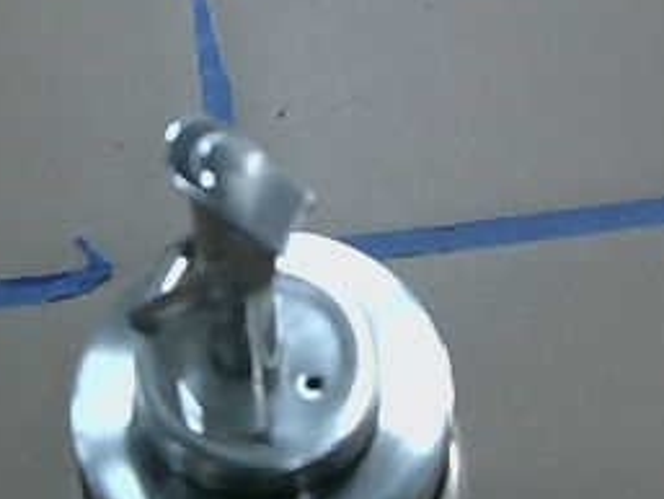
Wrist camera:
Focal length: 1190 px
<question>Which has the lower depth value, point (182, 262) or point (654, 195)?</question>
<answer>Of point (182, 262) and point (654, 195), nearest the camera position is point (182, 262).</answer>
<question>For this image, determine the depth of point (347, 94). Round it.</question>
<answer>In camera coordinates, point (347, 94) has a depth of 16 inches.</answer>
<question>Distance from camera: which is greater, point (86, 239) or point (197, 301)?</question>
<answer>Comparing point (86, 239) with point (197, 301), the object at greater depth is point (86, 239).</answer>
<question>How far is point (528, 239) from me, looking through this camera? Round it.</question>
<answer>The scene depth at point (528, 239) is 15 inches.</answer>
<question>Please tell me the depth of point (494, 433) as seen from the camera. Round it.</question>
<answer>The estimated depth of point (494, 433) from the camera is 13 inches.</answer>
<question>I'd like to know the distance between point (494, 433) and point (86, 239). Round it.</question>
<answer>distance from point (494, 433) to point (86, 239) is roughly 5 inches</answer>
